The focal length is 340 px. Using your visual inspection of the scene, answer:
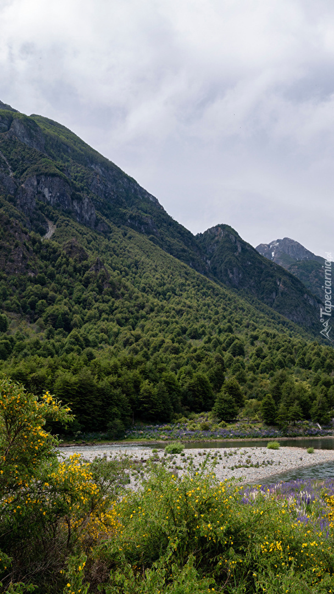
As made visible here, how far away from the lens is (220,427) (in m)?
67.9

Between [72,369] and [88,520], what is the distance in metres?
62.9

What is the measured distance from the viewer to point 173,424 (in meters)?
71.2

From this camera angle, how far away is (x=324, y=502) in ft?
57.4

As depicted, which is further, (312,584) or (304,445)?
(304,445)

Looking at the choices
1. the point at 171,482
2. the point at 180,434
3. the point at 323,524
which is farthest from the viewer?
the point at 180,434

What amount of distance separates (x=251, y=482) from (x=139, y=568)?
18.8m

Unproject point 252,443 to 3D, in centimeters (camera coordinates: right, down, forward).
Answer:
(1284, 2200, 5075)

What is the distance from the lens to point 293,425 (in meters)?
68.0

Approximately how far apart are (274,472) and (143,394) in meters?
45.1

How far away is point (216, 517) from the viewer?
7.51 meters

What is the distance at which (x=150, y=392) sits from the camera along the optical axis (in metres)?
71.2

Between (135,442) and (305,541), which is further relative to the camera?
(135,442)

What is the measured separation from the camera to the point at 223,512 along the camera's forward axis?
7652mm

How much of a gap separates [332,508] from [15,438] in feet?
27.0

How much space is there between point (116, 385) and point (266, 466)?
140 ft

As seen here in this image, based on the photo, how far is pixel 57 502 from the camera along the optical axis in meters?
7.84

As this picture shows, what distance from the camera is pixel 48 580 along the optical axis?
734cm

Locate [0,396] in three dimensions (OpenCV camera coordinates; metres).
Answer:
(-3.35, 2.01, 6.81)

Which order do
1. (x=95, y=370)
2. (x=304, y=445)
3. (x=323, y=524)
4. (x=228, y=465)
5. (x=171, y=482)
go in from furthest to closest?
1. (x=95, y=370)
2. (x=304, y=445)
3. (x=228, y=465)
4. (x=323, y=524)
5. (x=171, y=482)

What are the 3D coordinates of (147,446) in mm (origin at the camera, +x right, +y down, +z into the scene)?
(-2720, 20802, 47094)

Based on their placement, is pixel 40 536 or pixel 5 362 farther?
pixel 5 362

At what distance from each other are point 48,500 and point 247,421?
236ft
